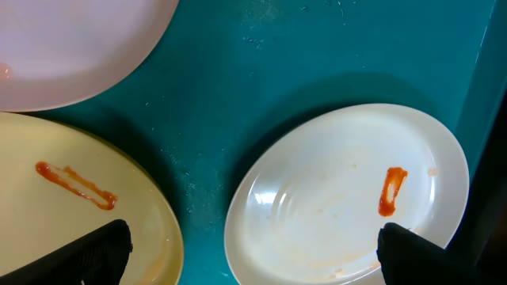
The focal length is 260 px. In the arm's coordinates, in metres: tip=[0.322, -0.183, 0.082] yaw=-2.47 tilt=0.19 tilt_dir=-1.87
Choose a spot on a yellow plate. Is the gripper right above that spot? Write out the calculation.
Yellow plate: pixel (48, 217)
Going straight down, the gripper lands at: (233, 149)
Offset right in the image: about -0.125 m
Offset up in the image: about -0.043 m
Image right, in the arm's axes = (cos(yaw), sin(yaw)) = (cos(-2.47), sin(-2.47)) = (-0.783, -0.622)
Image up, in the arm's axes = (-sin(yaw), cos(yaw)) = (0.622, -0.783)
Move = offset right * image right + offset up * image up = -0.125 * (-0.783, -0.622) + (-0.043) * (0.622, -0.783) = (0.071, 0.111) m
Goal = tip + move = (0.322, -0.183) + (0.071, 0.111) = (0.393, -0.072) m
Distance to move = sqrt(0.071^2 + 0.111^2) = 0.132 m
Lined up (within 0.02 m)? 0.132 >= 0.02, so no
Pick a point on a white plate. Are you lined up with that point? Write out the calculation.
White plate: pixel (305, 222)
Going straight down, the gripper lands at: (233, 149)
Offset right in the image: about 0.055 m
Offset up in the image: about -0.064 m
Image right, in the arm's axes = (cos(yaw), sin(yaw)) = (cos(-2.47), sin(-2.47)) = (-0.783, -0.622)
Image up, in the arm's axes = (-sin(yaw), cos(yaw)) = (0.622, -0.783)
Move = offset right * image right + offset up * image up = 0.055 * (-0.783, -0.622) + (-0.064) * (0.622, -0.783) = (-0.083, 0.016) m
Goal = tip + move = (0.322, -0.183) + (-0.083, 0.016) = (0.239, -0.167) m
Distance to move = sqrt((-0.083)^2 + 0.016^2) = 0.085 m
Lined up (within 0.02 m)? 0.085 >= 0.02, so no
